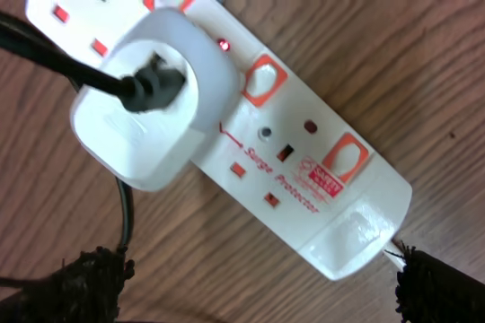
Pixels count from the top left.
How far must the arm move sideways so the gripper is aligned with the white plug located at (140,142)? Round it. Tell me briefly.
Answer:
Around 5 centimeters left.
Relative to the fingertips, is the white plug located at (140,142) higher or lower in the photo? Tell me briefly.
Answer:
The white plug located at (140,142) is higher in the photo.
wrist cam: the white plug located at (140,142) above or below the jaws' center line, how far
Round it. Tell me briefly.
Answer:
It's 3 centimeters up.
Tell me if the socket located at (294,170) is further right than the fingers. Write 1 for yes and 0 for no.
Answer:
1
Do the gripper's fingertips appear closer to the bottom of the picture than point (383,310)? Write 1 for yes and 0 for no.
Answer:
0.
